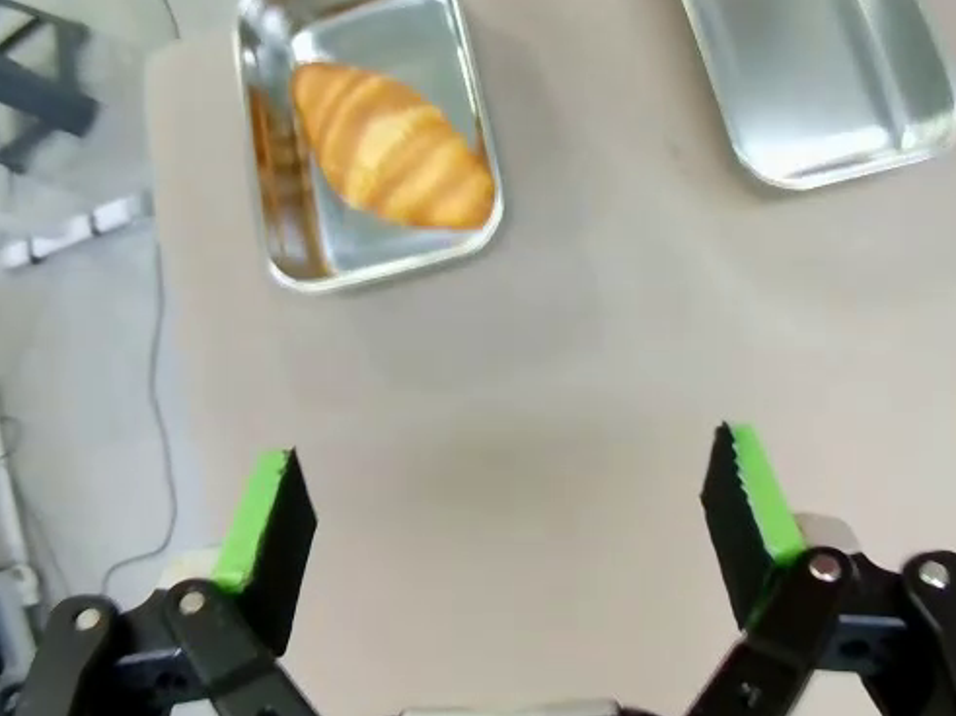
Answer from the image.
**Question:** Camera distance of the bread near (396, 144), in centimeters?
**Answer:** 34.9 centimeters.

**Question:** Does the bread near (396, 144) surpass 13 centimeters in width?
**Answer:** Nope.

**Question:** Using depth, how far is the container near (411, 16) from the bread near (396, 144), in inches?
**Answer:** 3.9 inches.

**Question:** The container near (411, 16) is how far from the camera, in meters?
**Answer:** 0.397 meters.

